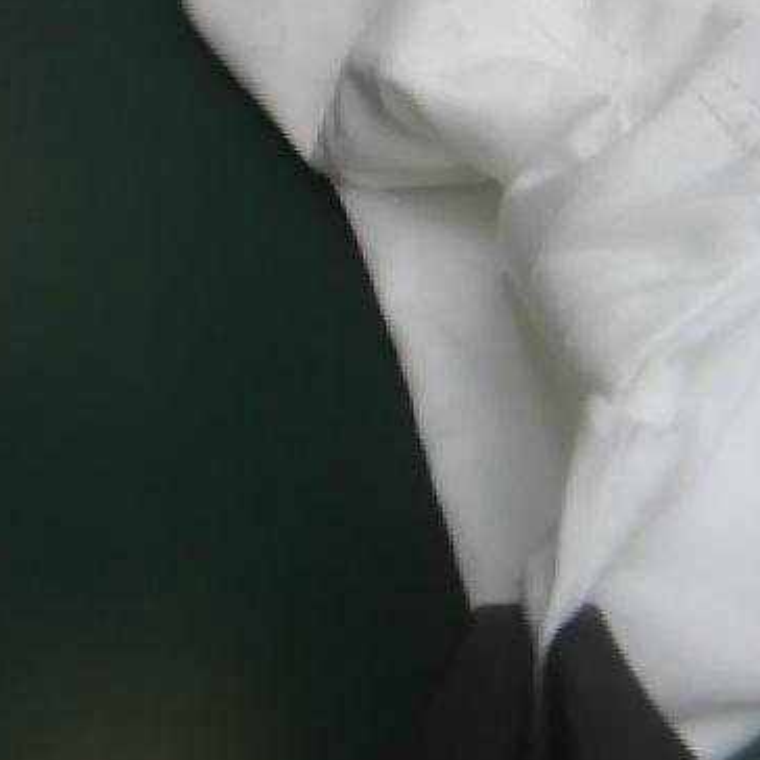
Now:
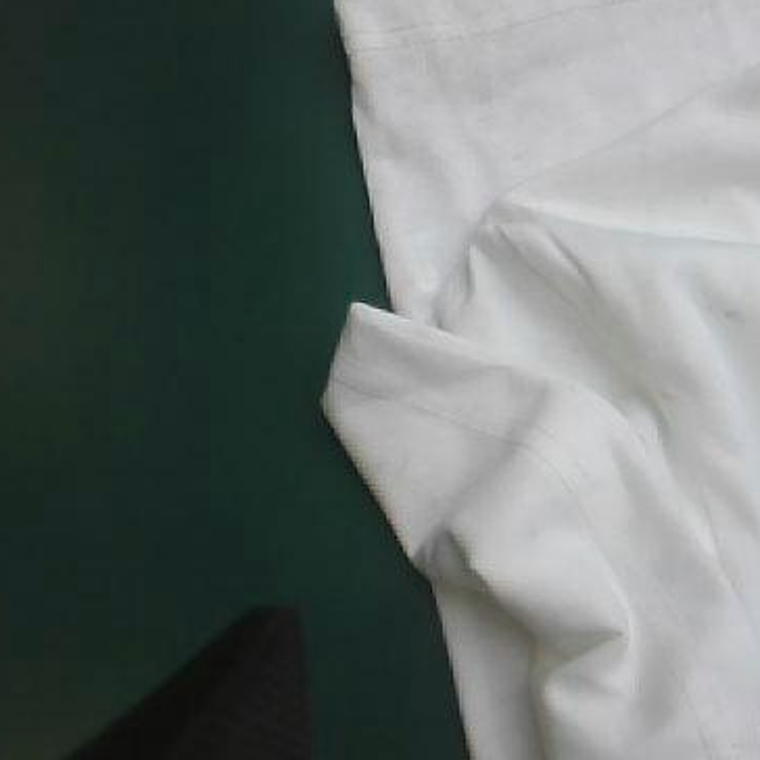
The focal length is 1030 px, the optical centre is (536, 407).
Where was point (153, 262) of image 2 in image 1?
[93, 487]
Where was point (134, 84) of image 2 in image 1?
[50, 218]
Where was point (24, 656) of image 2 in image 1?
out of view
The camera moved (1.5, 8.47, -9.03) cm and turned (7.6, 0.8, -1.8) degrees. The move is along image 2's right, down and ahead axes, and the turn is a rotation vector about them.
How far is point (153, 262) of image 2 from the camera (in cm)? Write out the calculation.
In image 1: (93, 487)
Lens distortion: small
Without the rotation = (93, 487) rotated by (-7.6, -0.8, 1.8) degrees = (63, 613)
Shift in y = 613 - 262 = 351 px
Pixels from centre = 613 - 407 = 206 px
Depth = (focal length · move down - pixels from centre · move ahead) / shift = (1030 · 8.47 - 206 · (-9.03)) / 351 = (8724.1 - (-1860.18)) / 351 = 10584.28 / 351 = 30.2 cm
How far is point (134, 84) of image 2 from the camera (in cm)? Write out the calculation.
In image 1: (50, 218)
Lens distortion: small
Without the rotation = (50, 218) rotated by (-7.6, -0.8, 1.8) degrees = (44, 341)
Shift in y = 341 - 84 = 257 px
Pixels from centre = 341 - 407 = -66 px
Depth = (focal length · move down - pixels from centre · move ahead) / shift = (1030 · 8.47 - (-66) · (-9.03)) / 257 = (8724.1 - 595.98) / 257 = 8128.12 / 257 = 31.6 cm
